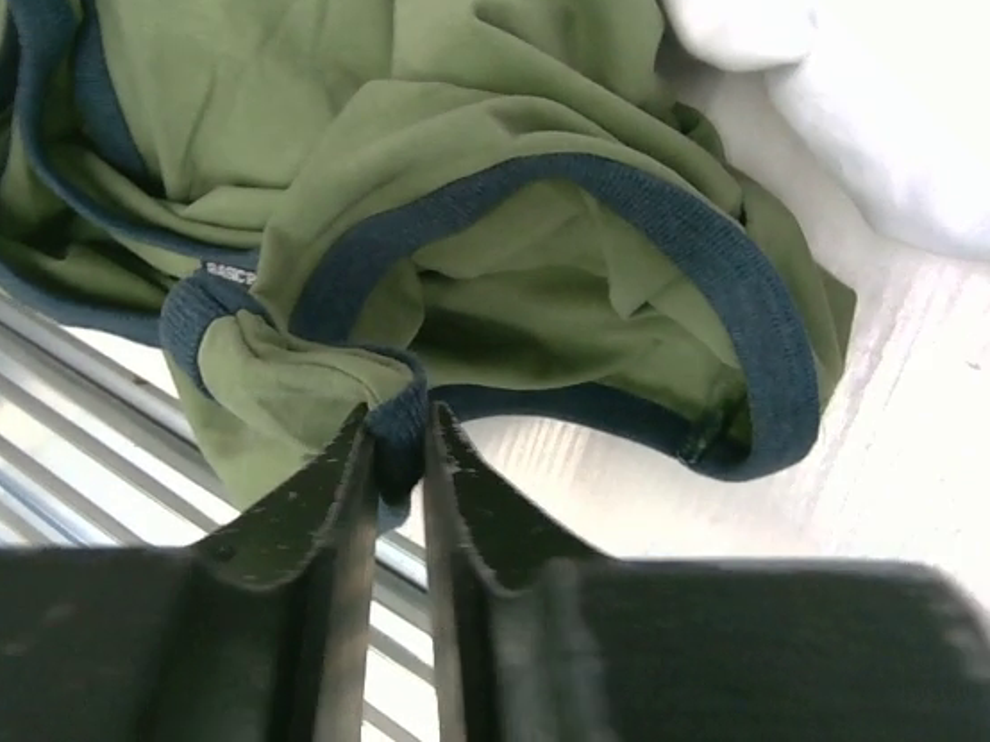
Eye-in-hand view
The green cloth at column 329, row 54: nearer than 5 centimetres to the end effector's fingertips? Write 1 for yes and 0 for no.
0
